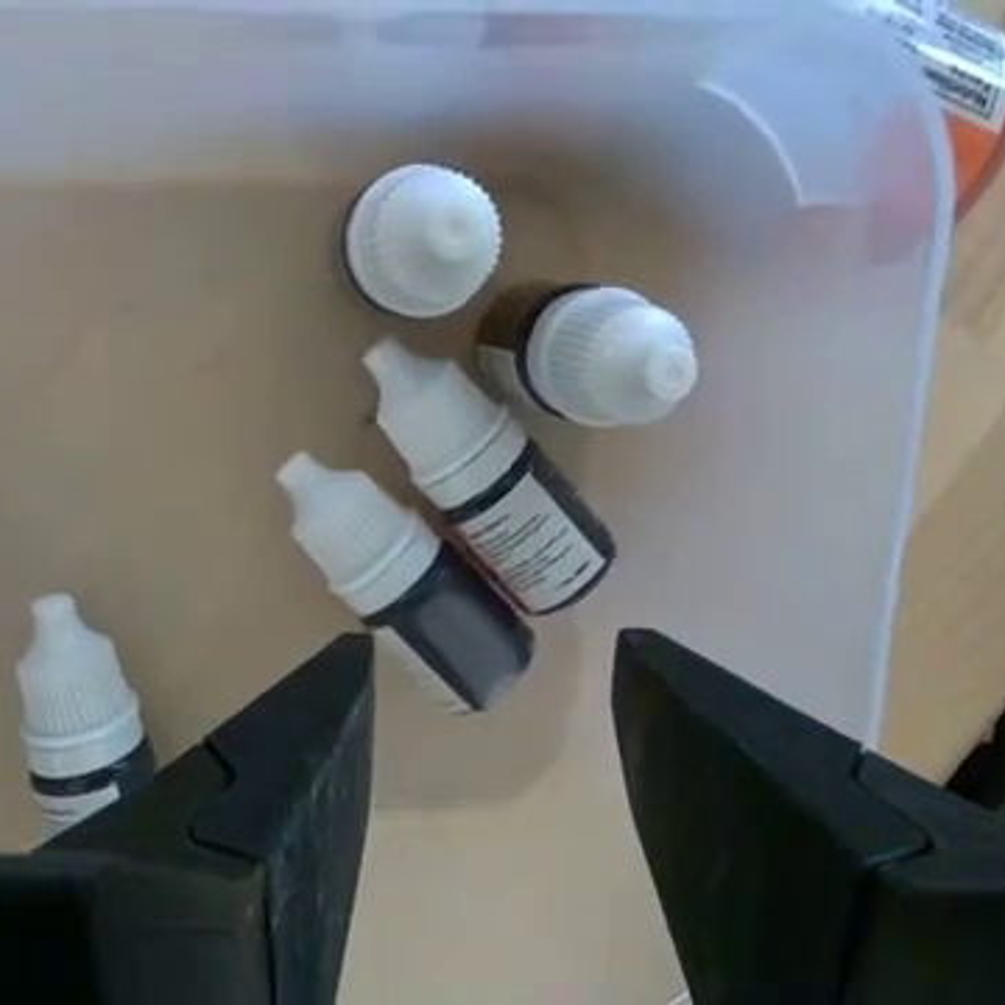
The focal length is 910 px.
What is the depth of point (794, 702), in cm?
17.4
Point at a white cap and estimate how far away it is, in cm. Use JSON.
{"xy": [609, 350], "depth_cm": 12.0}
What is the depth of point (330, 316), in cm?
14.5
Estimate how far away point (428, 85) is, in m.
0.138
